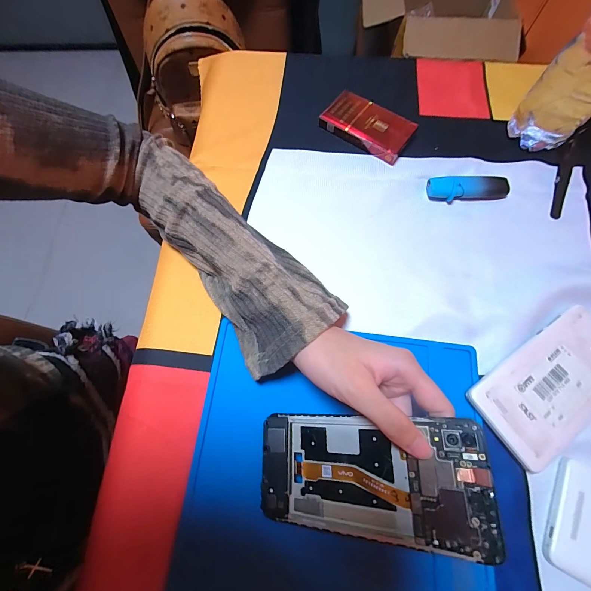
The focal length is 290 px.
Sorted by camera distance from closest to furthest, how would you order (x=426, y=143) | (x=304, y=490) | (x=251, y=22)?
(x=304, y=490)
(x=426, y=143)
(x=251, y=22)

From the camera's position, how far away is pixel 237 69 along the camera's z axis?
1.300 ft

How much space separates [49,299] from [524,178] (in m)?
1.01

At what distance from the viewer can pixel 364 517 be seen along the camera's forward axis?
18.8 centimetres

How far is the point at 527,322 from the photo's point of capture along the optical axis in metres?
0.26

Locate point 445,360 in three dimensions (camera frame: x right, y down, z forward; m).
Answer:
(0.132, 0.057, 0.257)

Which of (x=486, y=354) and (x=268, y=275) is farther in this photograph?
(x=486, y=354)

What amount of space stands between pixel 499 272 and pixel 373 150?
0.19 m

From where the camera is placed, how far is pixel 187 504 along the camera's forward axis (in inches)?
9.13

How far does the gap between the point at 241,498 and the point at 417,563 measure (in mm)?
137

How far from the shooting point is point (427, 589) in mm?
205

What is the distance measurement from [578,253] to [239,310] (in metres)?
0.33

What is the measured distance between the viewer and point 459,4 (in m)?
0.84

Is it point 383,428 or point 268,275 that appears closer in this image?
point 383,428

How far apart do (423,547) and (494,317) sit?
19.3 cm

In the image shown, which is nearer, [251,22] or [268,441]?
[268,441]

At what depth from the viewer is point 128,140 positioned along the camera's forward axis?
0.25m

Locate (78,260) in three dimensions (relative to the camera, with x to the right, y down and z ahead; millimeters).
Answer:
(-559, -89, 755)

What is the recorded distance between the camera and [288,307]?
21.8 cm

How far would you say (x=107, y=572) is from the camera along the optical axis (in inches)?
8.50

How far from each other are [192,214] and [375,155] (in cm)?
21.8

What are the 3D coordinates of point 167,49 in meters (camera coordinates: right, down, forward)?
(-0.222, -0.428, 0.509)

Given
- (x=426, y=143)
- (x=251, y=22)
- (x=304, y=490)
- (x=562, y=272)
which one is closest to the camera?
(x=304, y=490)
